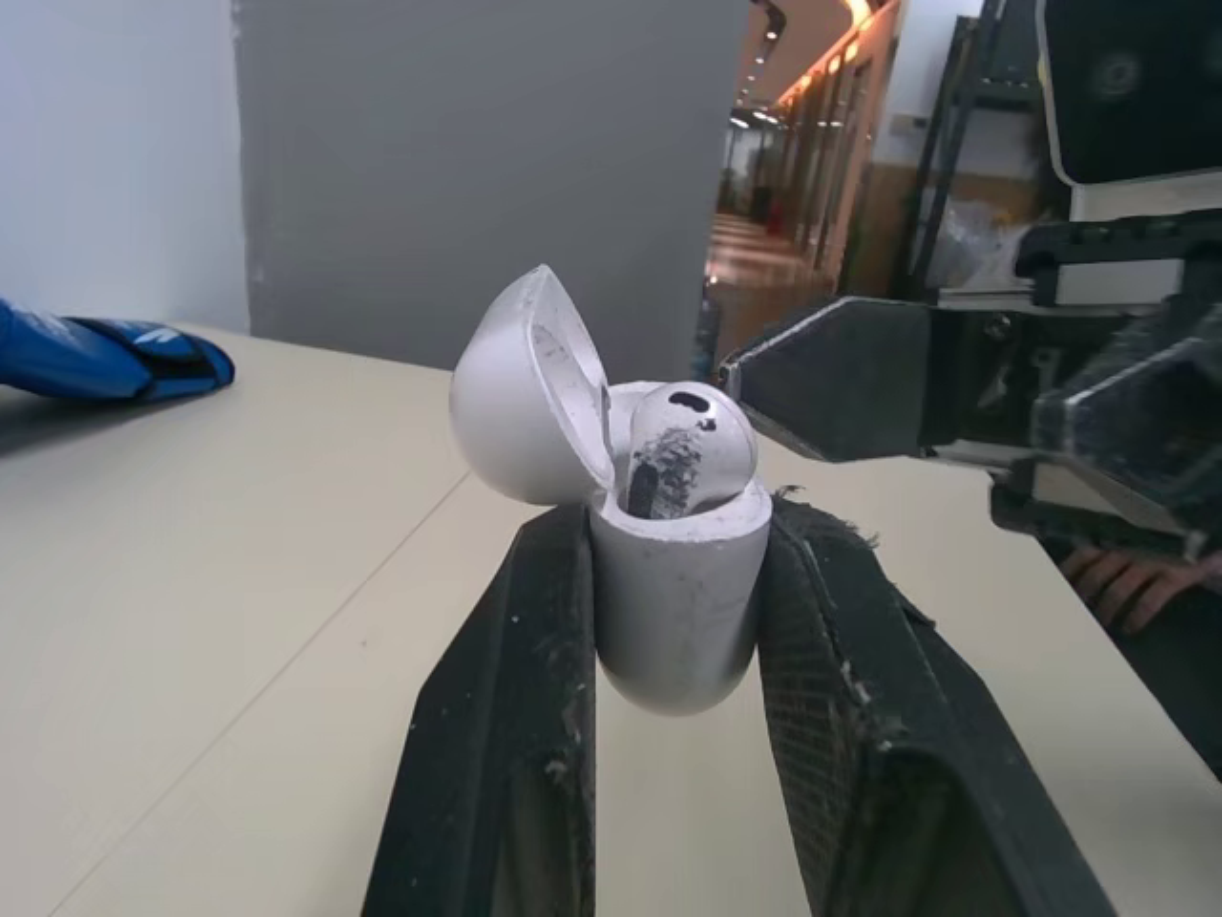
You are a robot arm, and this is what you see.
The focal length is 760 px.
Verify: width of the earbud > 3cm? Nope.
